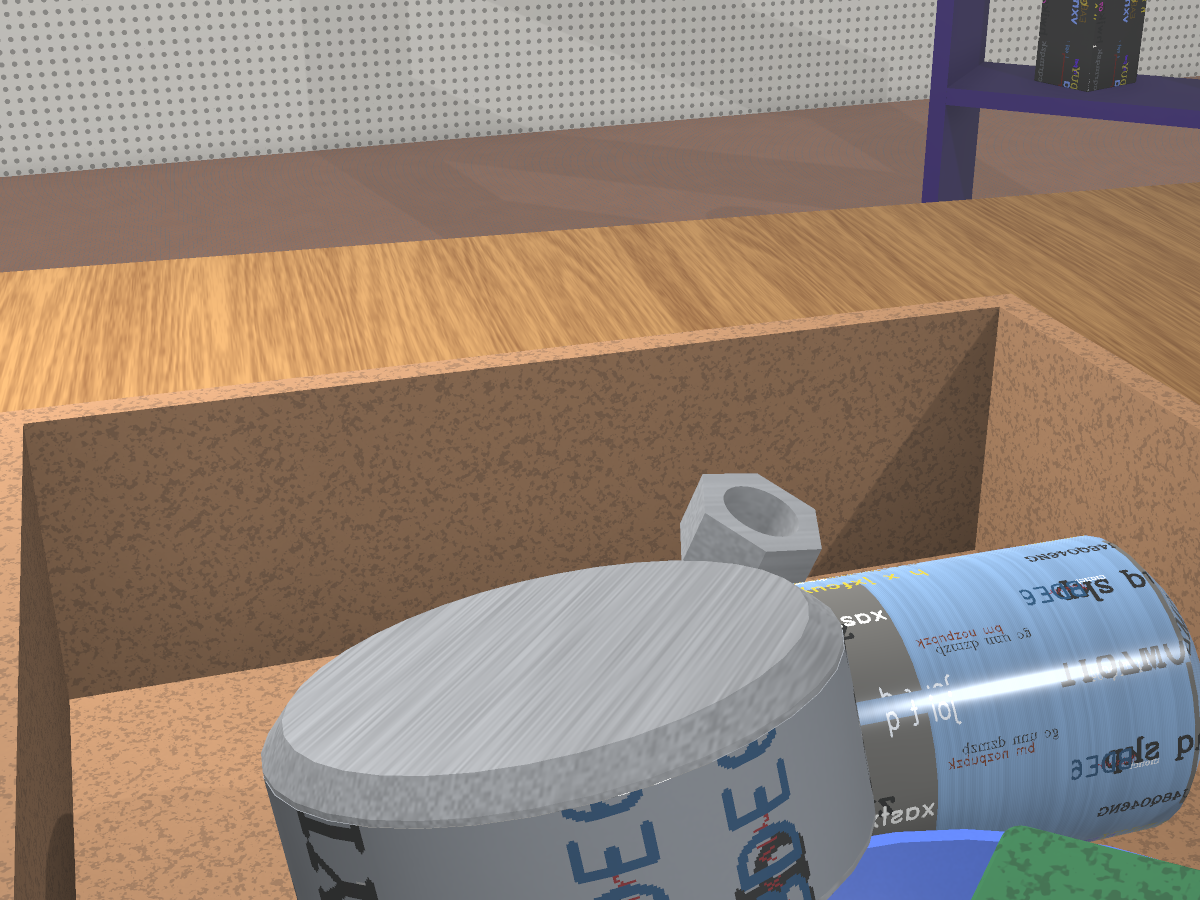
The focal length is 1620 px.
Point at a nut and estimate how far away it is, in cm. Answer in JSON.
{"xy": [760, 513], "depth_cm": 34.6}
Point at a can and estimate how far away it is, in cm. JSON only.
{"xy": [582, 746], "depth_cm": 19.8}
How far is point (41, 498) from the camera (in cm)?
36.5
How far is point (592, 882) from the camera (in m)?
0.20
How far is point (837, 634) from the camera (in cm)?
22.6
